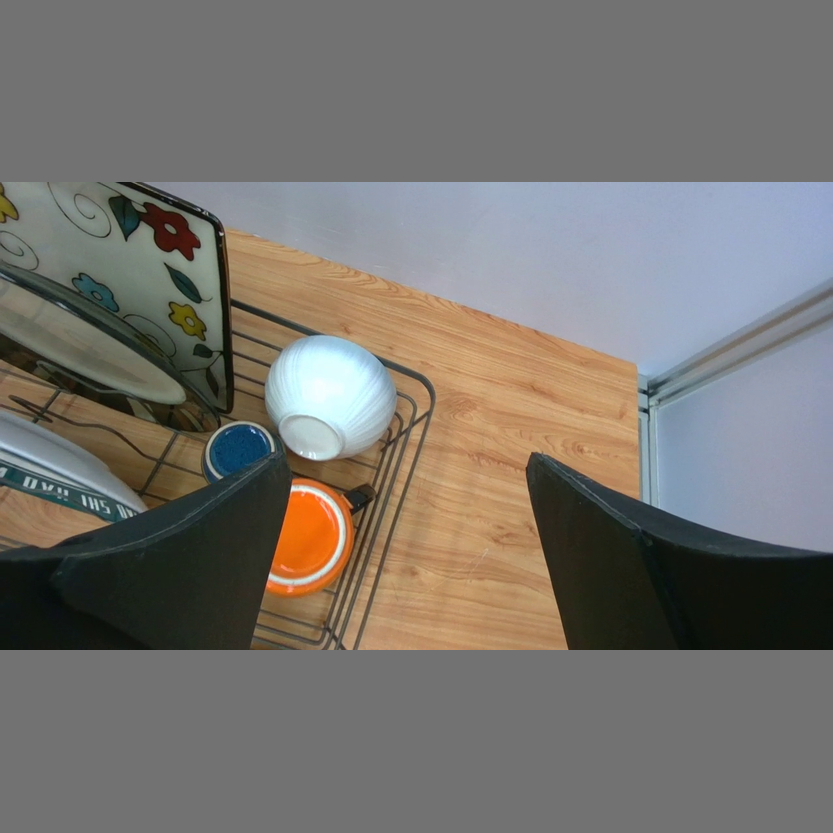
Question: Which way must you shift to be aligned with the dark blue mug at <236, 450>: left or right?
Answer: left

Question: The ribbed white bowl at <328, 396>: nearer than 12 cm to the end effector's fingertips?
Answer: no

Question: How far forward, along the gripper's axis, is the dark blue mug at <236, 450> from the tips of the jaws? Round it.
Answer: 10 cm

